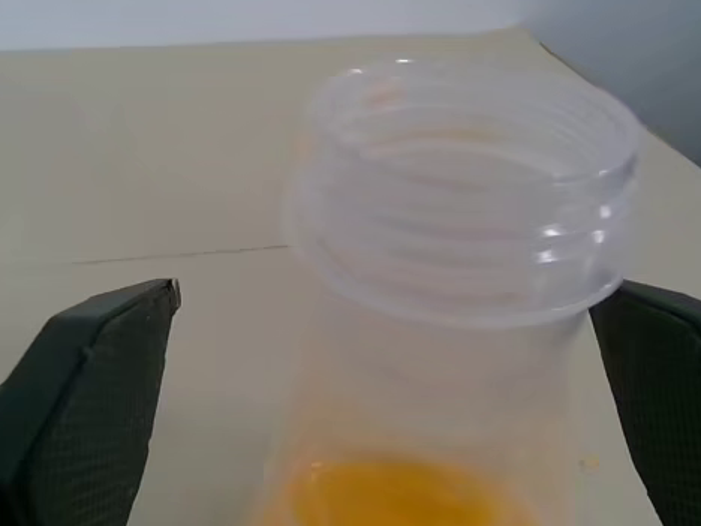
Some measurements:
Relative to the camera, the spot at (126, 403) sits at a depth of 77 mm.
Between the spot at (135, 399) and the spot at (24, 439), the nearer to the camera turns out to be the spot at (24, 439).
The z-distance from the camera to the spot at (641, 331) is 83 mm.
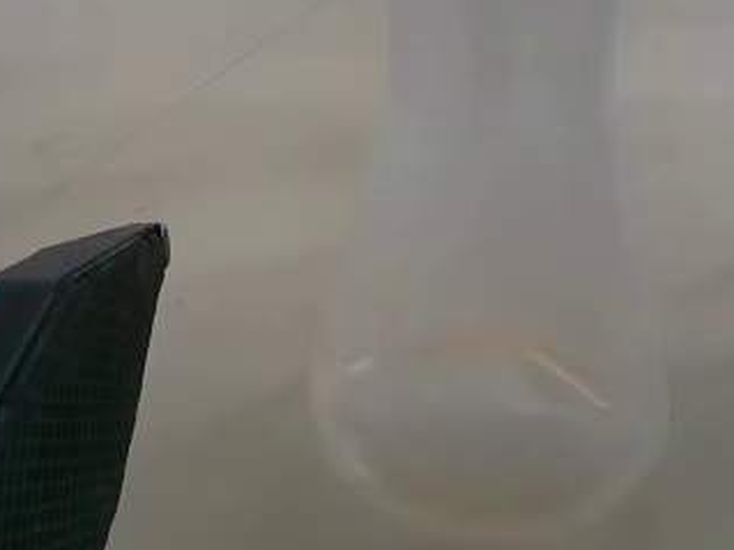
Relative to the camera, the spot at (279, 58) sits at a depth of 439 mm.
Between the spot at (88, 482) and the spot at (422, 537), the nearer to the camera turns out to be the spot at (88, 482).
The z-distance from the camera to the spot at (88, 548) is 79 mm.
